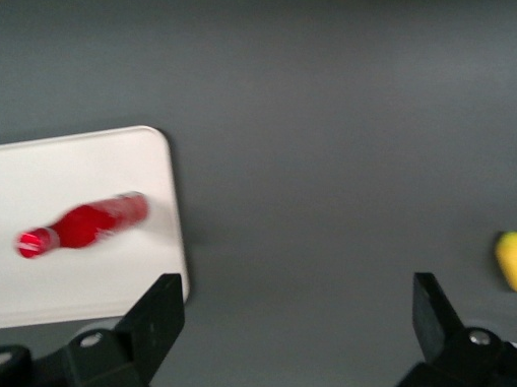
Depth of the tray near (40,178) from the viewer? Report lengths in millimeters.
About 560 millimeters.
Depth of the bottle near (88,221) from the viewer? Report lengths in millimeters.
About 419 millimeters.
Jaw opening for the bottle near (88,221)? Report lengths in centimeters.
Just about 4.3 centimeters.
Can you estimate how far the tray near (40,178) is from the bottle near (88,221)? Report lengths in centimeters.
I'd say 21.1 centimeters.
